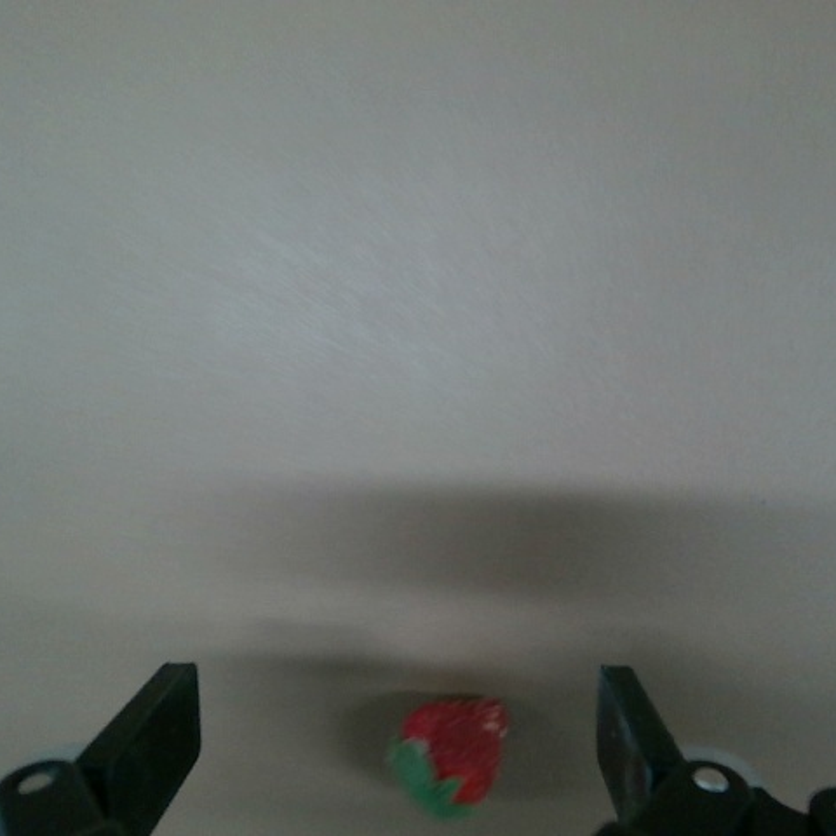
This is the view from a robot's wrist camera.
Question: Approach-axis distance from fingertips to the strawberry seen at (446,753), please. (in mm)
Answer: The strawberry seen at (446,753): 27 millimetres.

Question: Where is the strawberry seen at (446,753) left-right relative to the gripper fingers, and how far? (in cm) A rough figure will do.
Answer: Something like 1 centimetre to the right.

